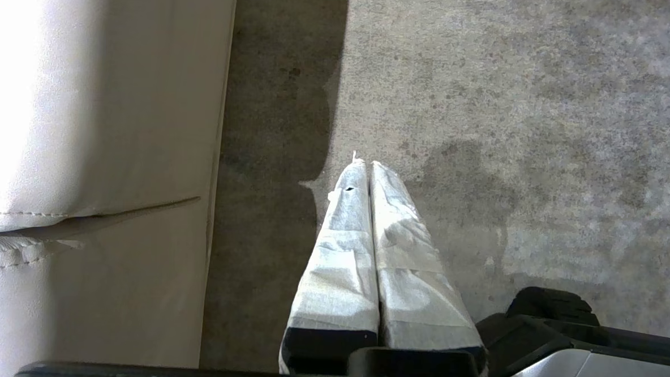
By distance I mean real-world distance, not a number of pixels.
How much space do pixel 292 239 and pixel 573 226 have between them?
447mm

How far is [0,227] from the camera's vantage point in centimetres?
15.6

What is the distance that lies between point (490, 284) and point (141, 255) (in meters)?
0.519

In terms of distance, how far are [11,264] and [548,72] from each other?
66.3cm

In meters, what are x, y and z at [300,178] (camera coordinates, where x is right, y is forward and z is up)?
(-0.054, 0.572, 0.015)

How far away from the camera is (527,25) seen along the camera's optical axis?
0.568 meters

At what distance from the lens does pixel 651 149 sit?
580 millimetres

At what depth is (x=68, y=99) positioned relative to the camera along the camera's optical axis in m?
0.159

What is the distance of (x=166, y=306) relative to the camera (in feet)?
0.982

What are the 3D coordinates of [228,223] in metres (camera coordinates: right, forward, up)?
(-0.166, 0.571, -0.055)

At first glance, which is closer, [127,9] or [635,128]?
[127,9]

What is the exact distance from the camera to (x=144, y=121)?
214 millimetres

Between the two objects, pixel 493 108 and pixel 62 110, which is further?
pixel 493 108

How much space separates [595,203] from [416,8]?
41.6 cm

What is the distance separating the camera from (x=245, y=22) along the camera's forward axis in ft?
1.834

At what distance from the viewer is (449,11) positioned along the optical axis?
0.565 m

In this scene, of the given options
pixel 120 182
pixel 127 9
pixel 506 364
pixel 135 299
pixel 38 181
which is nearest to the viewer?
pixel 38 181

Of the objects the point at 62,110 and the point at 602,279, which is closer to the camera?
the point at 62,110

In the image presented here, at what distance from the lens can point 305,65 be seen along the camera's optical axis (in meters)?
0.565

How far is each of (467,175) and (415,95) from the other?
0.149 meters

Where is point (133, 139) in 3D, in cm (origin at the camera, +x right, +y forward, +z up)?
(-11.4, 20.6, 2.8)

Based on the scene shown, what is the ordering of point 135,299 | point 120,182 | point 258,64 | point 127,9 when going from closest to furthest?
point 127,9 → point 120,182 → point 135,299 → point 258,64

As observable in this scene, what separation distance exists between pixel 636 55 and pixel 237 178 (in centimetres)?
64.9
